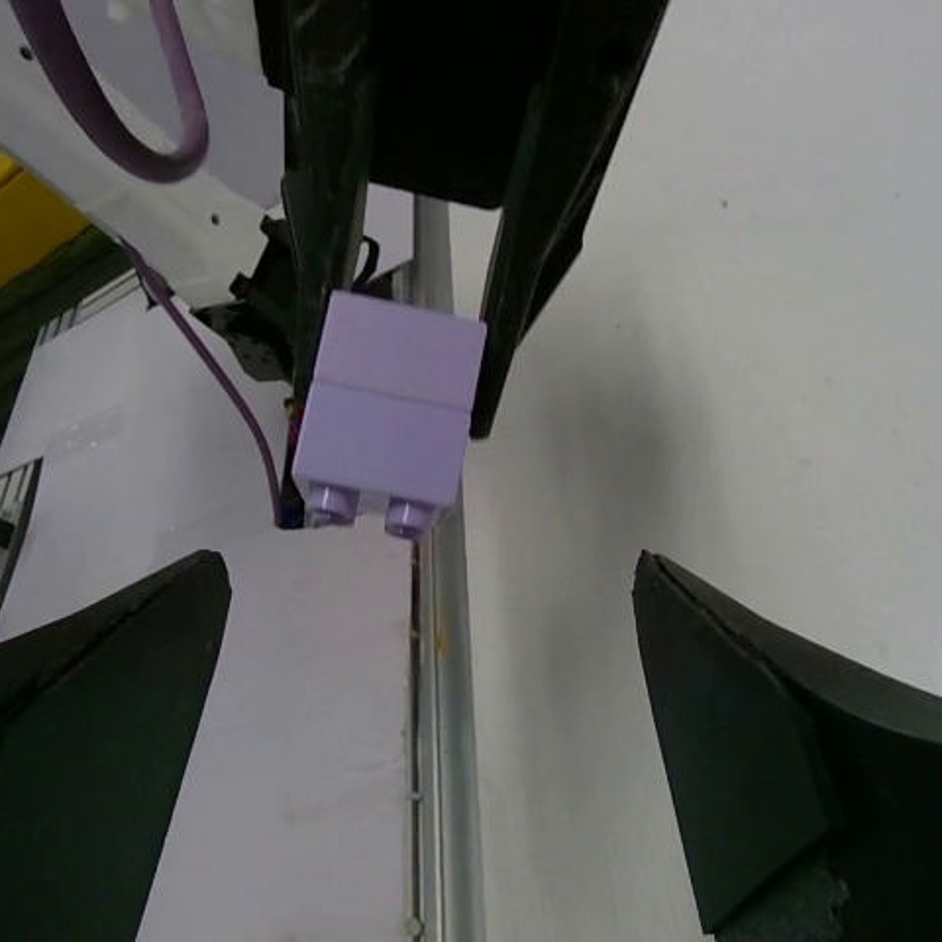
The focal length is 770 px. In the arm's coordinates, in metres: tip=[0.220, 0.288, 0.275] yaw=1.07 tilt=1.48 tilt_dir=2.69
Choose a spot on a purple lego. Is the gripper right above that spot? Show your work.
Purple lego: at (381, 442)
Going straight down, the gripper lands at: (741, 798)
Offset right in the picture ~ -0.002 m
Offset up in the picture ~ 0.021 m
Picture right, in the arm's axes = (cos(yaw), sin(yaw)) = (cos(1.07), sin(1.07)) = (0.480, 0.877)
Picture up, in the arm's axes = (-sin(yaw), cos(yaw)) = (-0.877, 0.480)
Move = offset right * picture right + offset up * picture up = -0.002 * (0.480, 0.877) + 0.021 * (-0.877, 0.480) = (-0.019, 0.008) m
Target = tip + move = (0.220, 0.288) + (-0.019, 0.008) = (0.201, 0.296) m
Distance to move = sqrt((-0.019)**2 + 0.008**2) = 0.021 m
Lined up (within 0.02 m)? 0.021 >= 0.02, so no
